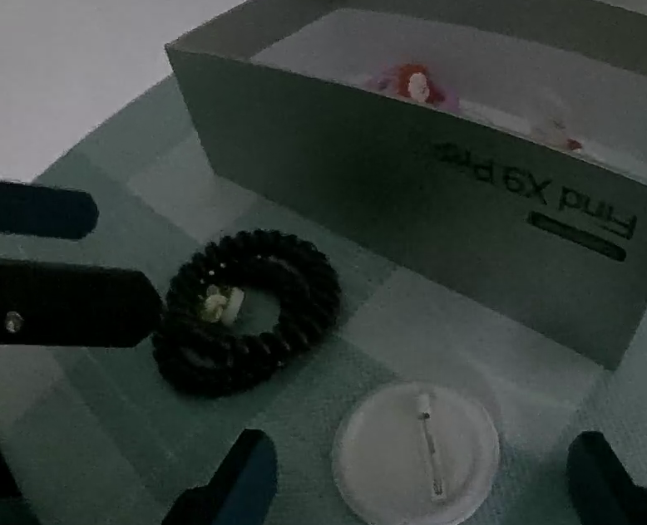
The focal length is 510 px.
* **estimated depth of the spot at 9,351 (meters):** 0.181
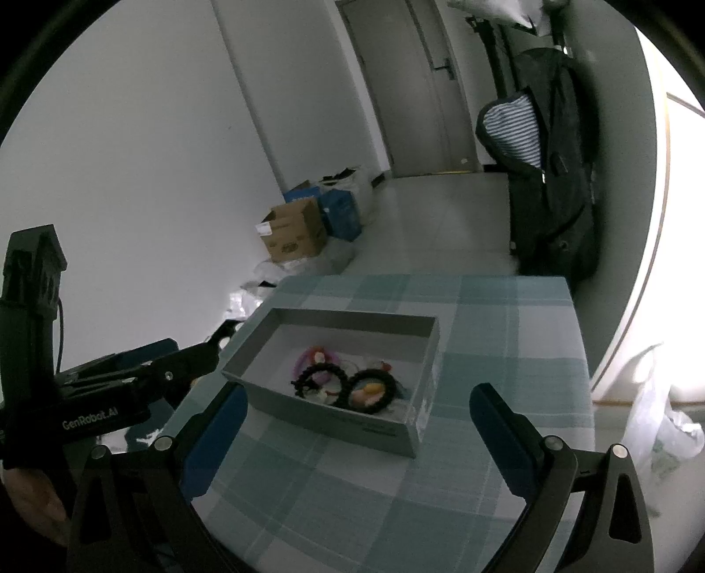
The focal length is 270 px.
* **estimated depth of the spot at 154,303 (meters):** 0.822
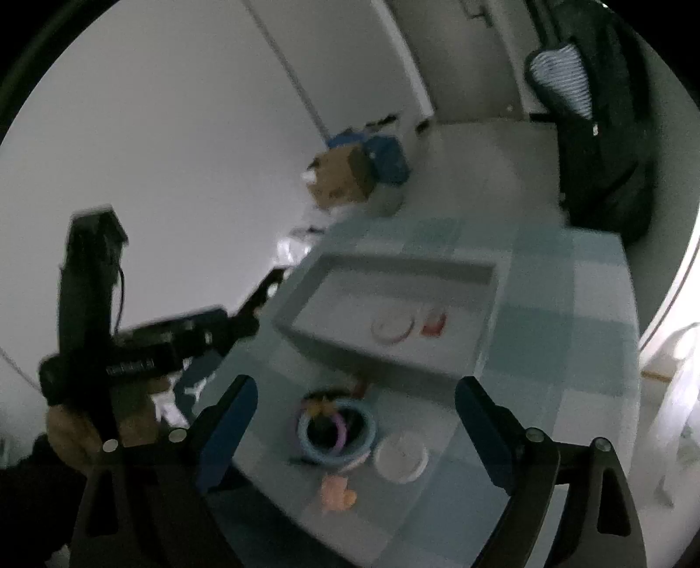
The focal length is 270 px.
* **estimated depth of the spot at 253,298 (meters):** 1.109
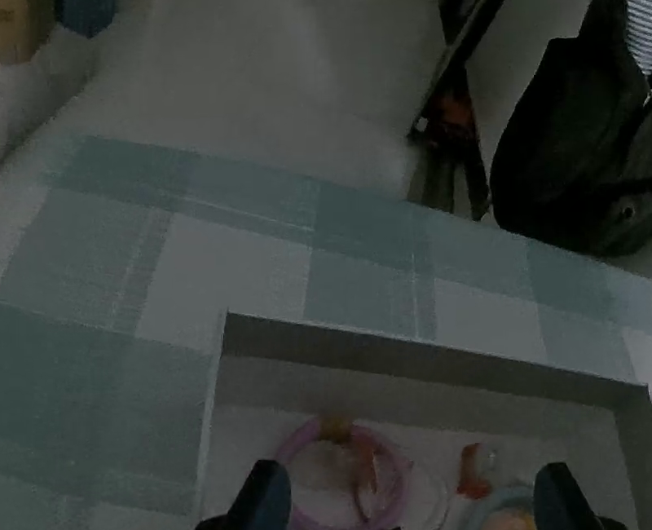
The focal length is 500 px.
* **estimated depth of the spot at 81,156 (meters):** 0.260
